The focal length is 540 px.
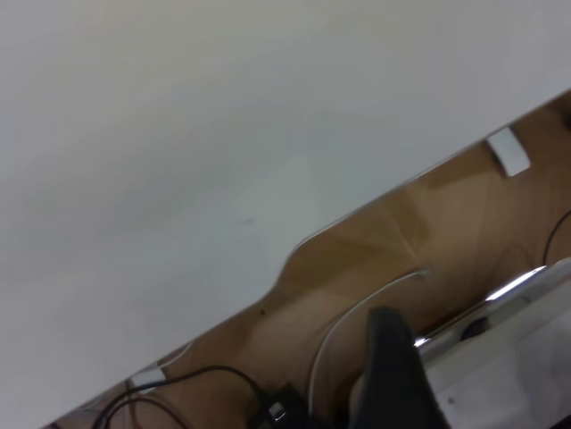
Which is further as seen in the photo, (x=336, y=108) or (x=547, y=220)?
(x=547, y=220)

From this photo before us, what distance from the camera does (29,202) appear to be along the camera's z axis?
43.6 centimetres

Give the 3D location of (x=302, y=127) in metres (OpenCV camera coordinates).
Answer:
(0.009, -0.079, 0.460)

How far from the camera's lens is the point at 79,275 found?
16.73 inches

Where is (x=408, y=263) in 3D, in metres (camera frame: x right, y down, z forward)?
(0.274, 0.099, 1.285)

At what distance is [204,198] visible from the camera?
17.43 inches

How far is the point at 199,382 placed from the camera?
1177mm

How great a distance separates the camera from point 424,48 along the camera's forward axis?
0.48m

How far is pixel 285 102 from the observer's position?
0.47m

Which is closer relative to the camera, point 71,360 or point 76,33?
point 71,360

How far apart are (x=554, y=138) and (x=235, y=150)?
1164mm

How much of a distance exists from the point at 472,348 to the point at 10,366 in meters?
0.67

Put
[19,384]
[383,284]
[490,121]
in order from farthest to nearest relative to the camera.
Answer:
[383,284] → [490,121] → [19,384]

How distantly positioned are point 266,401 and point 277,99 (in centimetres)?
86.5

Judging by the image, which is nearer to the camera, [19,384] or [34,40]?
[19,384]

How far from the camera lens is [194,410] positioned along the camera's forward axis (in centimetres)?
116.7

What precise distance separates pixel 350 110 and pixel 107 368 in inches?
11.11

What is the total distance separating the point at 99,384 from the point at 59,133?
20.3 centimetres

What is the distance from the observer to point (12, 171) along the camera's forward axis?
44.1 centimetres

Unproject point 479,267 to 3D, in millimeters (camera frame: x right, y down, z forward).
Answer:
(441, 109, 1290)

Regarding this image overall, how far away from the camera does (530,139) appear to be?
4.514ft

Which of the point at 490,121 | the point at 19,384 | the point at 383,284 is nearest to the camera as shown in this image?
the point at 19,384
